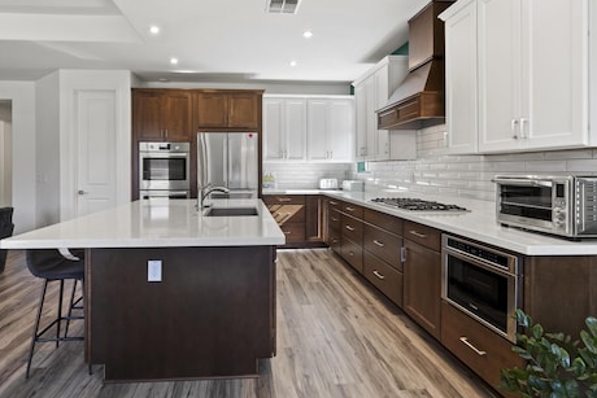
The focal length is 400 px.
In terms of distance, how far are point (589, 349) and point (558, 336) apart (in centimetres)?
10

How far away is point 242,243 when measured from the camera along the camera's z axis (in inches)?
77.9

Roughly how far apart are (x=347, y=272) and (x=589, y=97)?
126 inches

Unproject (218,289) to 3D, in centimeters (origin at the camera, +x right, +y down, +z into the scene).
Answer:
(-44, 49, 216)

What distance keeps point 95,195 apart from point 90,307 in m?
3.86

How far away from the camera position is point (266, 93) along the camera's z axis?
20.6 ft

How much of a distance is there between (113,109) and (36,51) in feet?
4.10

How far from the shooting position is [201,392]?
86.3 inches

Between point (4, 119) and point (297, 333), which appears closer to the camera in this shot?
point (297, 333)

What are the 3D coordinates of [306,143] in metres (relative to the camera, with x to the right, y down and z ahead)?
(0.12, -0.88, 6.20)

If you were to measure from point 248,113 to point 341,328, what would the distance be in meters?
3.50

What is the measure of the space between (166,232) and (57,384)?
1108mm

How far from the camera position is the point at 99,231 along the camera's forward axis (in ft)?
6.80

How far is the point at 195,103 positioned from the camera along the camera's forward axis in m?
5.48

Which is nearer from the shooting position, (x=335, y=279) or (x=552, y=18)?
(x=552, y=18)

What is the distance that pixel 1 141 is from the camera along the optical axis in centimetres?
812

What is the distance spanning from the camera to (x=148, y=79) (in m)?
5.98

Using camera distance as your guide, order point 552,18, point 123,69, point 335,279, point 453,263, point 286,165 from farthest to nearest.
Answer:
point 286,165 > point 123,69 > point 335,279 > point 453,263 > point 552,18

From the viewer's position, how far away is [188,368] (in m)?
2.18

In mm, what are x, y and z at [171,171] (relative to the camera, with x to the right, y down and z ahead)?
(-1801, -389, 5474)

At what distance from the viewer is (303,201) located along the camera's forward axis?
5904 millimetres

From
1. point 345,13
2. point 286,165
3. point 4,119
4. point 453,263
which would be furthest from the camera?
point 4,119

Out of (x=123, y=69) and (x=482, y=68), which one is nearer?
(x=482, y=68)
